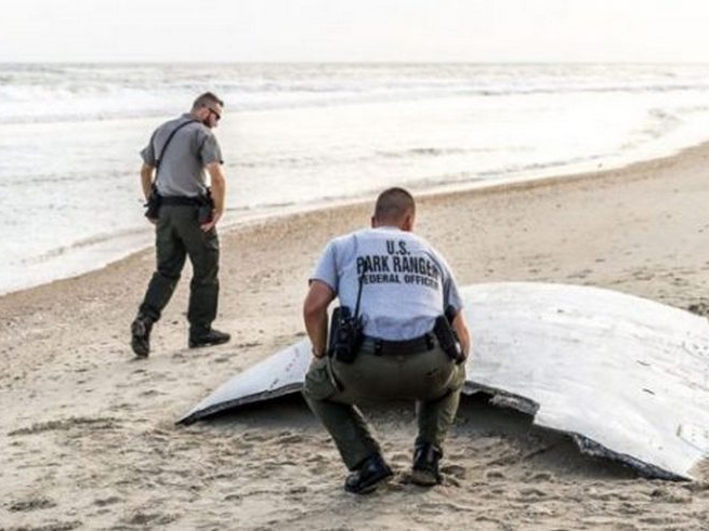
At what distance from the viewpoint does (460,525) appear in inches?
336

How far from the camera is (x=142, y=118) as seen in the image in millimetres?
75841

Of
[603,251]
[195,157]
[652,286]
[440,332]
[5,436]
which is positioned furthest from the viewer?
[603,251]

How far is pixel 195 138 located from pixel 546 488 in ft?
20.9

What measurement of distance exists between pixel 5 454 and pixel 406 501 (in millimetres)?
3030

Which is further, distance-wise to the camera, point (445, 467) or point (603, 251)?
point (603, 251)

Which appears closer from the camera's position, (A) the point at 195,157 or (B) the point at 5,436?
(B) the point at 5,436

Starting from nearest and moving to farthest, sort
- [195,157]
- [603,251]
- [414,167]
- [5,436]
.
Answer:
[5,436] < [195,157] < [603,251] < [414,167]

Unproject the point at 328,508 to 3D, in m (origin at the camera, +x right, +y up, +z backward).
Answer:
(-0.10, -0.93, -9.12)

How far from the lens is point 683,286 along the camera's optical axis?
696 inches

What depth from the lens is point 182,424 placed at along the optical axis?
1214 cm

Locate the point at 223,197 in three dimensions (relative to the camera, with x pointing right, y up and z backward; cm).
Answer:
(-85, 44, -1551)

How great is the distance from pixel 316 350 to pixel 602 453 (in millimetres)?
1287

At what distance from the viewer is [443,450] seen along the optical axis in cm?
1013

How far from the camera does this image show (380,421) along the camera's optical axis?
447 inches

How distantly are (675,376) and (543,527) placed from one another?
354 centimetres

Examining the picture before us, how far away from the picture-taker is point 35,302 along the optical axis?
2095 cm

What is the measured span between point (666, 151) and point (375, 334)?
41.1m

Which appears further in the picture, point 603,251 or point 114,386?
point 603,251

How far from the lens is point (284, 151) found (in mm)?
49712

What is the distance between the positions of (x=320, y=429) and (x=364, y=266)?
274cm

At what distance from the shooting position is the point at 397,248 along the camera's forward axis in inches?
347

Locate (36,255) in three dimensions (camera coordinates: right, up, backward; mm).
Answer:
(-3423, 105, -25748)
